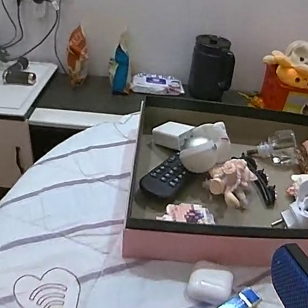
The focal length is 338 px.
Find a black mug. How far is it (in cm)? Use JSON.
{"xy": [210, 67], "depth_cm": 112.2}
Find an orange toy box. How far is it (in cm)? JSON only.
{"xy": [307, 105], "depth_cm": 106.0}
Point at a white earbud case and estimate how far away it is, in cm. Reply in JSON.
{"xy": [210, 283], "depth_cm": 28.6}
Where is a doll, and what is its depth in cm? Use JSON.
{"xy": [234, 180], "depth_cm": 35.8}
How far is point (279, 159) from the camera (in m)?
0.455
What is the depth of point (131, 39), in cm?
124.1
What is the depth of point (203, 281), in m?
0.289
